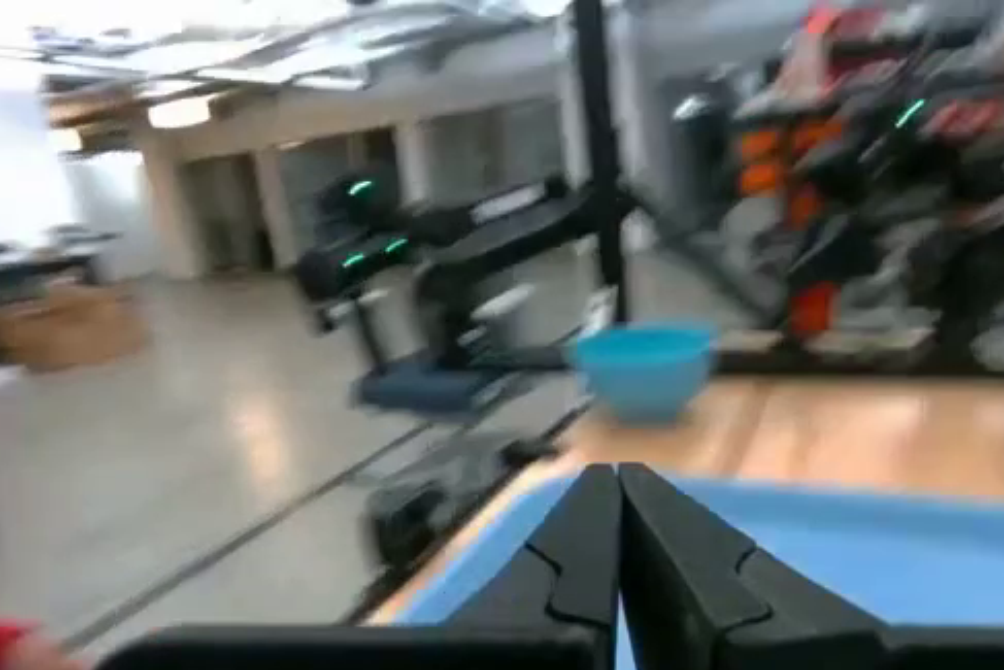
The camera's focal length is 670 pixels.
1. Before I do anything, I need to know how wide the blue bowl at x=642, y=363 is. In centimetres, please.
about 11.8 centimetres
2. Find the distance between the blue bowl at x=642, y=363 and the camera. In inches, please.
about 24.0 inches
